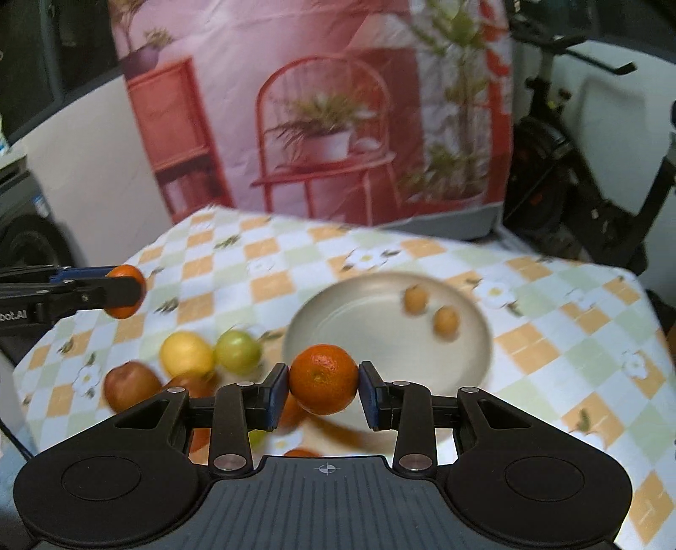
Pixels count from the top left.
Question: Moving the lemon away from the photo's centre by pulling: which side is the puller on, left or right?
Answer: left

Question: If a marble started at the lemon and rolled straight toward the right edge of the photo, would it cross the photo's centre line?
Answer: yes

